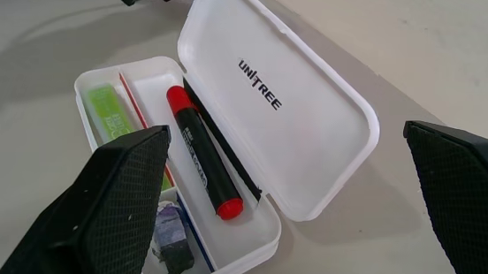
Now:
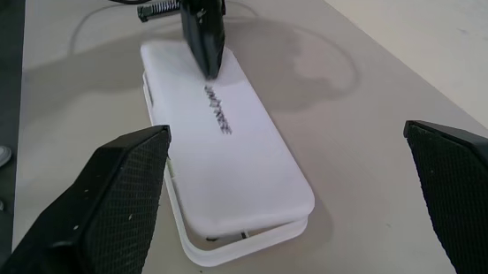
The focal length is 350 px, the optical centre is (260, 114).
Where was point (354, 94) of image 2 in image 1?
hidden
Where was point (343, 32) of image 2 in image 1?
hidden
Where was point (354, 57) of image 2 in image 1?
hidden
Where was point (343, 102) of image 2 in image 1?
hidden
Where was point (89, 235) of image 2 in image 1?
on the gripper
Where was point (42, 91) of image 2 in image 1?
out of view
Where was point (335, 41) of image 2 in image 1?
hidden
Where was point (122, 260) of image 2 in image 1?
on the gripper
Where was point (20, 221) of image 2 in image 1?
out of view
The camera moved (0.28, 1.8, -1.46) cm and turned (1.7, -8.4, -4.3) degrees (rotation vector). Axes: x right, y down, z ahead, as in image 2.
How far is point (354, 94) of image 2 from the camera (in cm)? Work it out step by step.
Same point in image 1: hidden, so can't triangulate
Depth ≈ 32.3 cm
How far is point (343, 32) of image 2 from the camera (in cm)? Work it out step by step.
Same point in image 1: hidden, so can't triangulate
Depth ≈ 41.8 cm
